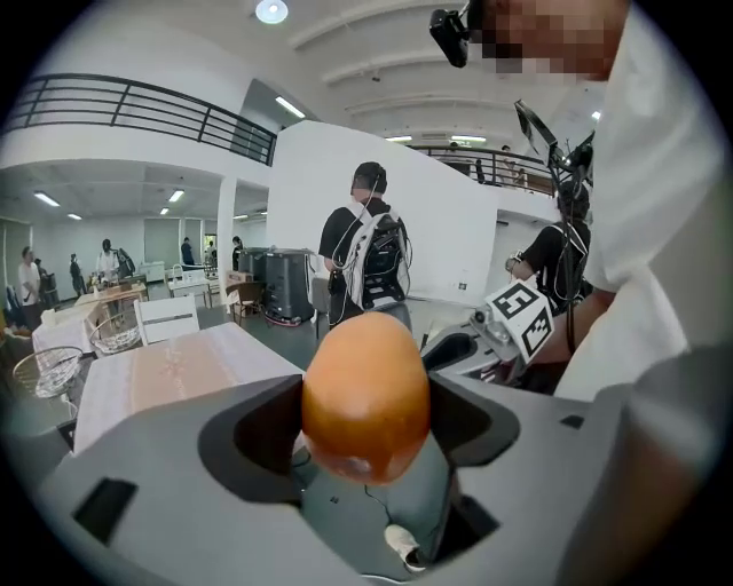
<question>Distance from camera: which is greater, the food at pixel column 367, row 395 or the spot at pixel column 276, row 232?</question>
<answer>the spot at pixel column 276, row 232</answer>
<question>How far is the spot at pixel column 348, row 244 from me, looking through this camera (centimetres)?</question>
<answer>80.1 centimetres</answer>
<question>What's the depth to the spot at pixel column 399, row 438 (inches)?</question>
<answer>2.4 inches</answer>
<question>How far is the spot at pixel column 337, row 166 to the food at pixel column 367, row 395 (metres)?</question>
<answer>3.119 metres</answer>
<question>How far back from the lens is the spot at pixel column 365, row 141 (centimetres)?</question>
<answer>212.0 centimetres</answer>
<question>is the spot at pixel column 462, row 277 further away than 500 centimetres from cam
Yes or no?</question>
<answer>no</answer>
